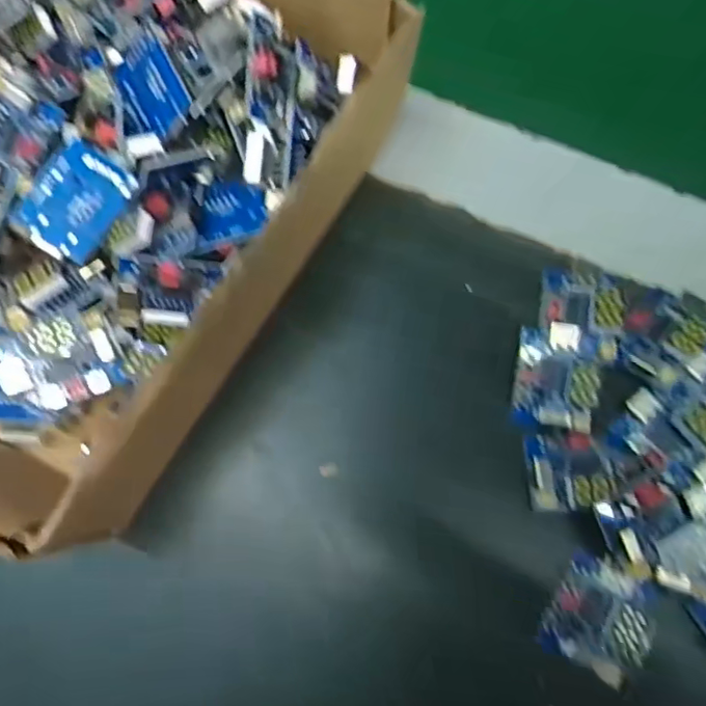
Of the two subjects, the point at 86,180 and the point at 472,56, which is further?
the point at 472,56

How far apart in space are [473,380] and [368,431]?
0.044 m

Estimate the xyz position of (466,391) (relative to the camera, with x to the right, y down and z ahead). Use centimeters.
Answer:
(3.6, 1.2, 18.4)

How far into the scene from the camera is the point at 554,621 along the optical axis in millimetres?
157

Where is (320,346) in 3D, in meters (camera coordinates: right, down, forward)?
(-0.012, -0.002, 0.215)

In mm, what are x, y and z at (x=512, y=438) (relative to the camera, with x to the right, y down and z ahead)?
(46, 25, 171)

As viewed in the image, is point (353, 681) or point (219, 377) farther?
point (353, 681)

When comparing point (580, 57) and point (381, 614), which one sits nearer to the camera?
point (381, 614)

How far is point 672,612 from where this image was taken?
0.522 feet

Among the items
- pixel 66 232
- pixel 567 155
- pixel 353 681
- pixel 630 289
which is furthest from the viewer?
pixel 567 155

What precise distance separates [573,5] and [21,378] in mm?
484

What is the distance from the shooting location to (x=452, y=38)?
0.546 meters

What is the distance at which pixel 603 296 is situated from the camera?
16.5cm

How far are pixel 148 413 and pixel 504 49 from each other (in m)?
0.493

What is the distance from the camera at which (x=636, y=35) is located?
0.395 metres

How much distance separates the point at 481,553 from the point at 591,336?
7.1 centimetres

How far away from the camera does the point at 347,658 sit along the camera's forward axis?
203mm

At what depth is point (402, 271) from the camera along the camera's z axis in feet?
0.673

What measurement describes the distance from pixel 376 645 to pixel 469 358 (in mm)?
103

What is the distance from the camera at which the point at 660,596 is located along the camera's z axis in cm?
15.8

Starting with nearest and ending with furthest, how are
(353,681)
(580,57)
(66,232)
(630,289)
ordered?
1. (66,232)
2. (630,289)
3. (353,681)
4. (580,57)

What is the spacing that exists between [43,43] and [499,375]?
0.562ft

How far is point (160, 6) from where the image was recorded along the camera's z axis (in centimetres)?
17.4
